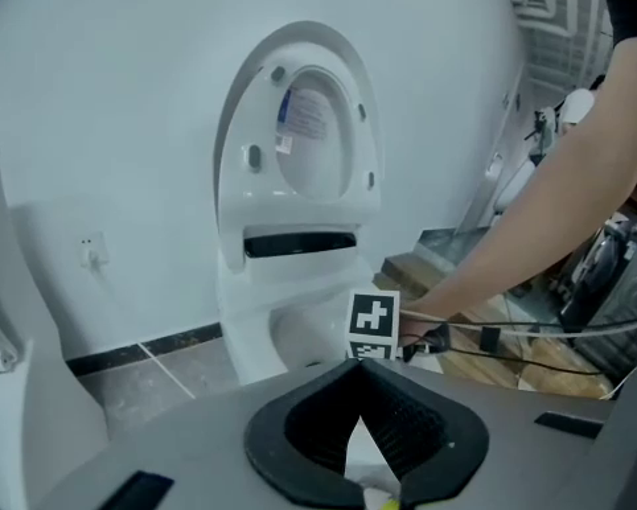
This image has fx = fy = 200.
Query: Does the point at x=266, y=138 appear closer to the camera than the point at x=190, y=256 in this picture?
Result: yes
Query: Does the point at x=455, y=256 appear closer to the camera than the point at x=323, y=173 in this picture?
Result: no
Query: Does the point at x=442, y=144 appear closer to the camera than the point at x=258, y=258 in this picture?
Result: no
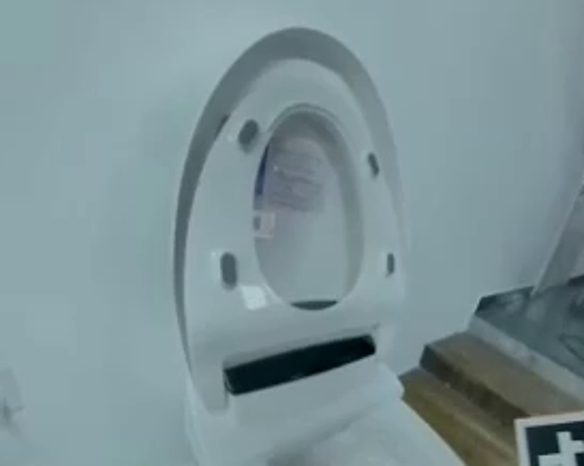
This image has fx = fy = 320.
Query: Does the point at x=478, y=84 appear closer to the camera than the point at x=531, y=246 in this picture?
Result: yes
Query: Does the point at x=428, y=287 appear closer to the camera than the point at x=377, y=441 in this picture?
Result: no
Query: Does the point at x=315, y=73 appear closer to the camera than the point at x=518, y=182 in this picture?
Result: yes
